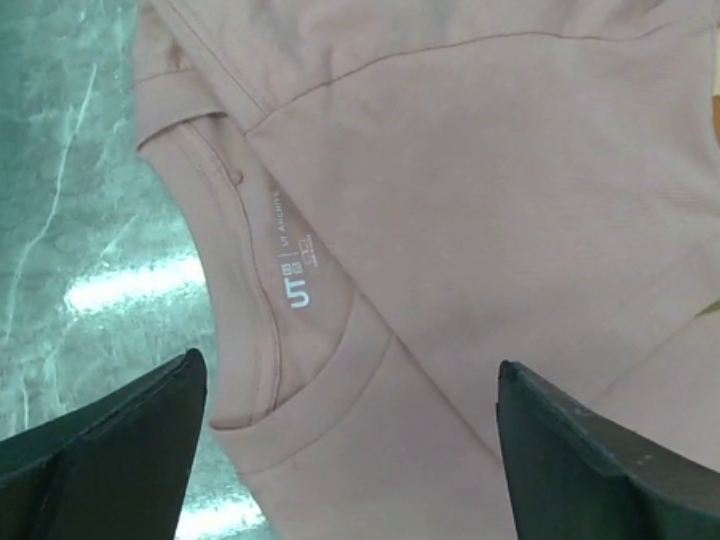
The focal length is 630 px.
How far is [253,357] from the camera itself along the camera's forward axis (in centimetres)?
28.8

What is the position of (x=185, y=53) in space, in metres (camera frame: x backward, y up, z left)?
(-0.288, 0.098, 0.079)

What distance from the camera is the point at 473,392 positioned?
0.291 meters

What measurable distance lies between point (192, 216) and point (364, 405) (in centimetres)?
11.8

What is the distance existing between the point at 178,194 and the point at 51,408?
11.3 cm

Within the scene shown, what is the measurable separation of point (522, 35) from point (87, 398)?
265 millimetres

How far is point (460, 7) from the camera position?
0.987ft

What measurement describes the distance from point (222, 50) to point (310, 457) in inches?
7.38

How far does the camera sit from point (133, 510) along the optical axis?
106 millimetres

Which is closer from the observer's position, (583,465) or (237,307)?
(583,465)

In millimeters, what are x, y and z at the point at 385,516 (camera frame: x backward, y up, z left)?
(-287, -115, -12)

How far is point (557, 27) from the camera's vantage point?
0.301m

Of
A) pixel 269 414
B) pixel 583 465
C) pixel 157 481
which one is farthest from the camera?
pixel 269 414

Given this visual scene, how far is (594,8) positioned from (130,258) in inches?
9.79

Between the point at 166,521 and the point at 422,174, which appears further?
the point at 422,174

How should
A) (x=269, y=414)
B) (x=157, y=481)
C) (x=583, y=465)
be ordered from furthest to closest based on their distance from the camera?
(x=269, y=414) → (x=157, y=481) → (x=583, y=465)

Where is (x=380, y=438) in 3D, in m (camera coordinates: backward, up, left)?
(-0.289, -0.079, -0.010)

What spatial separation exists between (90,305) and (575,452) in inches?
9.83

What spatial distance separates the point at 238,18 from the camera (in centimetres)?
28.8

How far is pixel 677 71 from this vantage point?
0.301m

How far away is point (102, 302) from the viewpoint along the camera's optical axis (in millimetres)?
286

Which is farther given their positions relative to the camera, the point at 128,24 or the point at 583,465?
the point at 128,24

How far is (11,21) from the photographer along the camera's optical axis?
0.953ft
